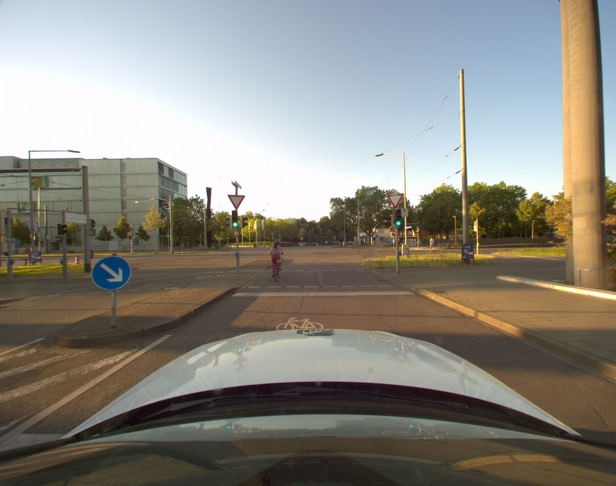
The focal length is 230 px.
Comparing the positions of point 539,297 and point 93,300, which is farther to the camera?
point 93,300

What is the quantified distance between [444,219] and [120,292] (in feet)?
200

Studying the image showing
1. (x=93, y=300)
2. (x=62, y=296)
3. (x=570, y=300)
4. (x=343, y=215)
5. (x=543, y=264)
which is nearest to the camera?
(x=570, y=300)

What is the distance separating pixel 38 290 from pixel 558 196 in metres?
20.0

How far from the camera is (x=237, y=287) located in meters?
8.10

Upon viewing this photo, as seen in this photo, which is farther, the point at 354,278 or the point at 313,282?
the point at 354,278

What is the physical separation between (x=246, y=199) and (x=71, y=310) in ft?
24.1

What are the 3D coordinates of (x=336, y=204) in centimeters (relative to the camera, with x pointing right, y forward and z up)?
(691, 6655, 1060)

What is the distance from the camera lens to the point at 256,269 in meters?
13.2

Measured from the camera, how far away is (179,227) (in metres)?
58.5

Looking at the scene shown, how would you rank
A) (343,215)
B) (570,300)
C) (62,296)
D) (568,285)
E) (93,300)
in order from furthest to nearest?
(343,215) > (62,296) > (93,300) > (568,285) > (570,300)

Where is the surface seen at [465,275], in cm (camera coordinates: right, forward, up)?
(638, 962, -139)

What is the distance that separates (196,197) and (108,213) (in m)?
24.1

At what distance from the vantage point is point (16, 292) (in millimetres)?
9311

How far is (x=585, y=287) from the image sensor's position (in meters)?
6.06

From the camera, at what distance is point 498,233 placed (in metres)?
74.0

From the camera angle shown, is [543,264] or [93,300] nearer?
[93,300]

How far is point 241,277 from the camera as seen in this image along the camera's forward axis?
35.1 feet

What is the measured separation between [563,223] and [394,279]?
553 centimetres

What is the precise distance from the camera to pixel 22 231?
44.4 m

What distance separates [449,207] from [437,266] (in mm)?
48738

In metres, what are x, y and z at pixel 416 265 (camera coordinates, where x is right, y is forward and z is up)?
(6.16, 13.55, -1.41)

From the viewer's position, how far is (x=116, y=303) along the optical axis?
647 centimetres
